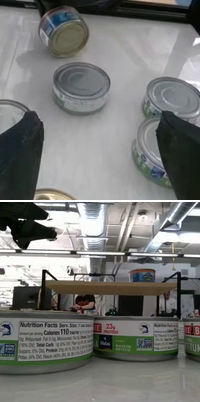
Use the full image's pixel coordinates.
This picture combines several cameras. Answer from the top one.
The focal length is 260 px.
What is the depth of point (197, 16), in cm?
63.5
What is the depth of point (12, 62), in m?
0.458
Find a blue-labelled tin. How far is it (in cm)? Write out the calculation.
Location: (64, 31)
Opposite edges: (48, 10), (78, 51)
Span in pixels = sqrt((78 - 48)^2 + (51 - 10)^2) = 51 px
Actual span: about 8.9 cm
Distance = focal length * actual span / span in pixels = 260 * 8.9 / 51 = 45.4 cm
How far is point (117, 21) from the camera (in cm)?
62.6
